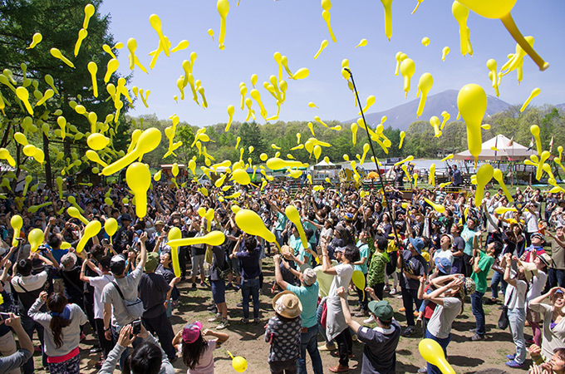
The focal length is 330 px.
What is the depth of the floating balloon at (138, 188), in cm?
222.5
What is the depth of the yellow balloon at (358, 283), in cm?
433.4
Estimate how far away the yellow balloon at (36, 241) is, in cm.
393.8
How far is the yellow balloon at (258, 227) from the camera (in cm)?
245.3
